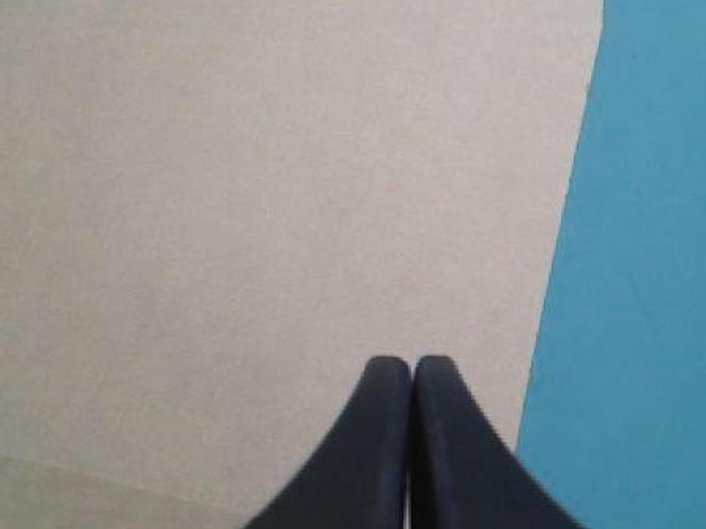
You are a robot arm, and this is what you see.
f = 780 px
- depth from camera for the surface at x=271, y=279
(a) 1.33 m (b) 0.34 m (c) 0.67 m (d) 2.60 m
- (b)
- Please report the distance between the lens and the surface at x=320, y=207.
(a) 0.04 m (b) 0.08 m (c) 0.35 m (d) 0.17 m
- (c)
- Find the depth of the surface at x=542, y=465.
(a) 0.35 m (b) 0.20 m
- (a)
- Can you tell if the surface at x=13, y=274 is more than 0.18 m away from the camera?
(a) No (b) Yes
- (b)
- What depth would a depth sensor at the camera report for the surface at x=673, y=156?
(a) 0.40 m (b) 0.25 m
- (a)
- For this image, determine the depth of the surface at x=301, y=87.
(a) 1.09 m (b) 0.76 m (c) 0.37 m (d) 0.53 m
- (c)
